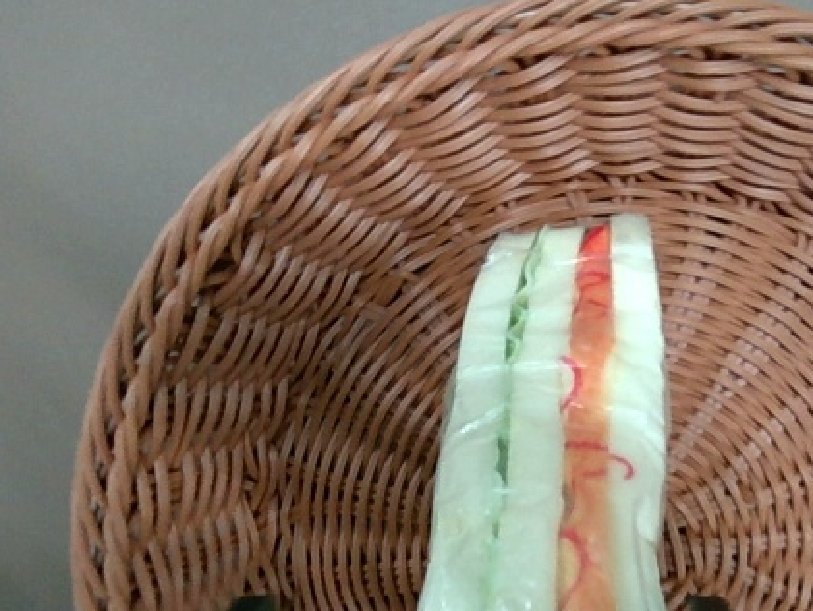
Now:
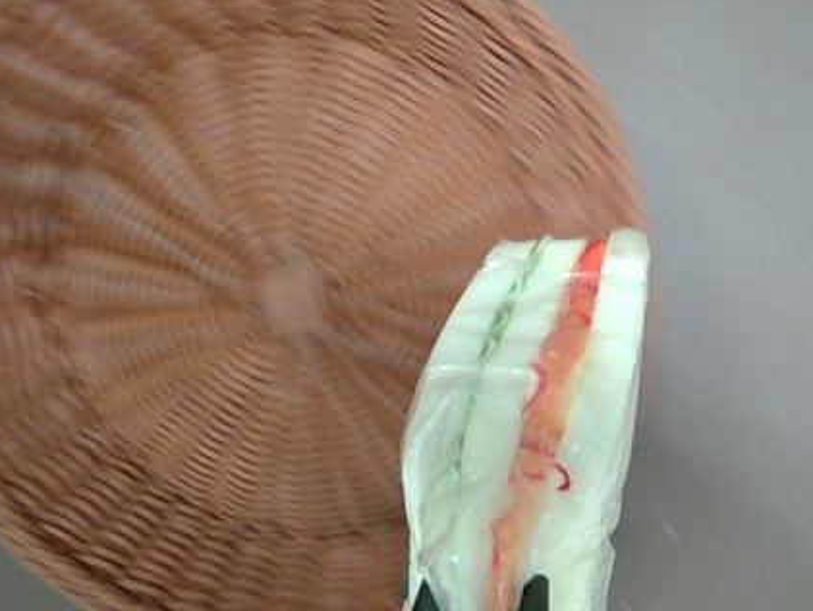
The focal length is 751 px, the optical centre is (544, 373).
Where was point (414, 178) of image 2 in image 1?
[804, 398]
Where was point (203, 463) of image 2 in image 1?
out of view
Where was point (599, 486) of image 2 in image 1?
moved
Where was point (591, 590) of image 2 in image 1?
moved
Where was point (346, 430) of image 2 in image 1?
out of view
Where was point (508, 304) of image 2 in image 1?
moved
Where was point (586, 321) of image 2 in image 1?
moved
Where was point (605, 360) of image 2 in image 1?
moved
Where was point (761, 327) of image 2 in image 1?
out of view
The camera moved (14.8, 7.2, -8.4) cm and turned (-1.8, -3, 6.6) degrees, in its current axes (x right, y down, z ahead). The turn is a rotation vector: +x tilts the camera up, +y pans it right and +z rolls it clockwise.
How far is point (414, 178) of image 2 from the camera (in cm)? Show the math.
Match in image 1: (804, 398)
Lens distortion: small
Corrected for the turn = (804, 398) rotated by (1.8, 3, -6.6) degrees = (849, 342)
Parallax in x = 849 - 414 = 435 px
Pixels from centre = 849 - 544 = 305 px
Depth = (focal length * move right - pixels from centre * move ahead) / parallax = (751 * 14.8 - 305 * (-8.4)) / 435 = (11114.8 - (-2562)) / 435 = 13676.8 / 435 = 31.4 cm
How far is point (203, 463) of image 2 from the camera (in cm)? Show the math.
Match in image 1: out of view, so can't triangulate
Depth by eye: about 33.6 cm
